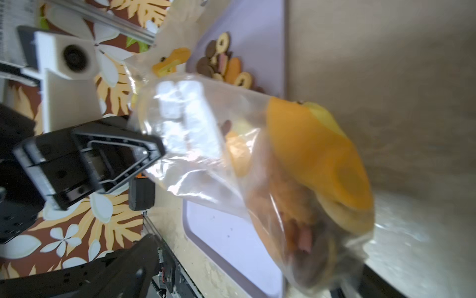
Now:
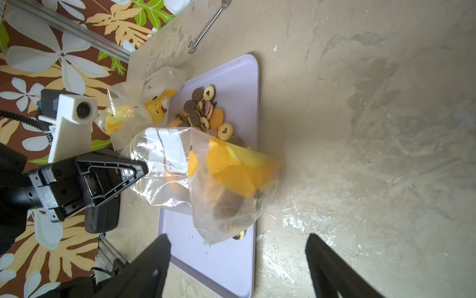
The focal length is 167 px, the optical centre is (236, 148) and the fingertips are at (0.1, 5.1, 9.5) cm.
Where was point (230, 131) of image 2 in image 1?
[249, 83]
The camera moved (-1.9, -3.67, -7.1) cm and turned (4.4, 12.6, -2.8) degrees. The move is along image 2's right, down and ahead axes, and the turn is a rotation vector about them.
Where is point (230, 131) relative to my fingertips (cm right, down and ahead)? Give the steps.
Match in image 1: (249, 83)
Lens distortion: small
With the camera's turn undone = (249, 83) rotated by (-4.4, -12.6, 2.8) degrees = (215, 97)
Shift in y = 97 - 131 = -34 px
Pixels from centre = 97 - 148 = -51 px
Depth = (focal length × move down - pixels from centre × move ahead) / shift = (167 × (-3.67) - (-51) × (-7.1)) / (-34) = (-612.89 - 362.1) / (-34) = -974.99 / (-34) = 28.7 cm
Right of the camera ≈ -1.0 cm
Down from the camera ≈ -2.6 cm
Offset = (right, down, depth) - fingertips = (-1.0, -2.6, 28.7) - (0.1, 5.1, 9.5) = (-1.1, -7.7, 19.2) cm
Between the fingers? no
